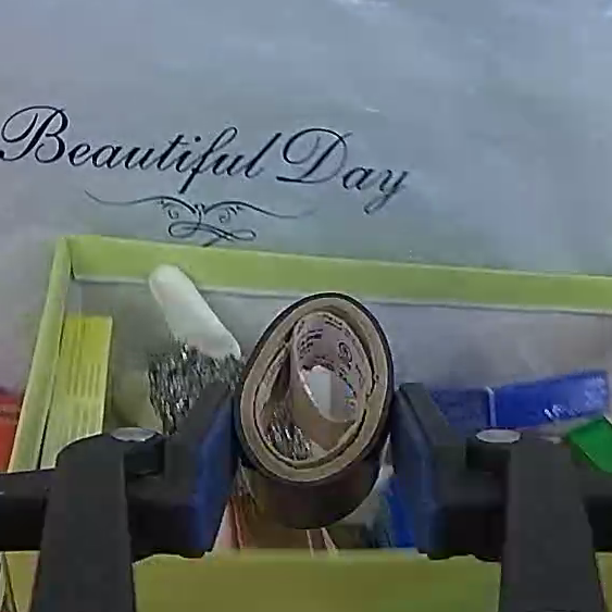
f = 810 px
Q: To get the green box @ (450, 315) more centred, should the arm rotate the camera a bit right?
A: Yes
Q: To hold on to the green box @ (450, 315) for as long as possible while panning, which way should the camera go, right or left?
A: Right
